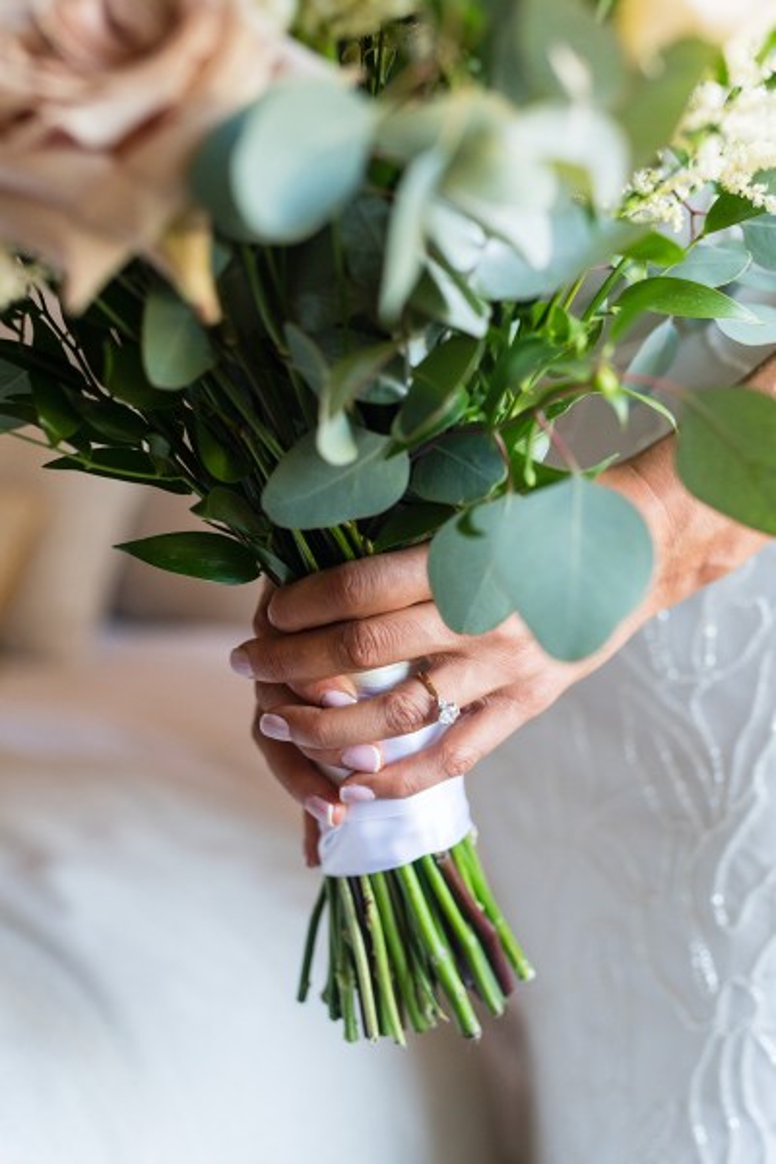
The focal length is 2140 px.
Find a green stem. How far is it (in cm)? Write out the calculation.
Location: (439, 953)
Endpoints: (402, 866), (474, 1036)
Span in pixels = √((474 − 402)² + (1036 − 866)²) = 185 px
Actual span ≈ 5.9 cm
Depth = focal length × actual span ÷ span in pixels = 2140 × 5.9 ÷ 185 = 68.2 cm
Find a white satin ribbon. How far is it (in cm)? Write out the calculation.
Location: (394, 817)
Endpoints: (381, 872), (408, 664)
Span in pixels = √((408 − 381)² + (872 − 664)²) = 210 px
Actual span ≈ 6.6 cm
Depth = focal length × actual span ÷ span in pixels = 2140 × 6.6 ÷ 210 = 67.3 cm
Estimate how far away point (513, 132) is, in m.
0.451
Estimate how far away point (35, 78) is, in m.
0.455
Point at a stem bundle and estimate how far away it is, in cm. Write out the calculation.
Location: (414, 947)
Endpoints: (301, 972), (509, 928)
Span in pixels = √((509 − 301)² + (972 − 928)²) = 213 px
Actual span ≈ 6.9 cm
Depth = focal length × actual span ÷ span in pixels = 2140 × 6.9 ÷ 213 = 69.3 cm
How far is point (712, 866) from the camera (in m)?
0.763
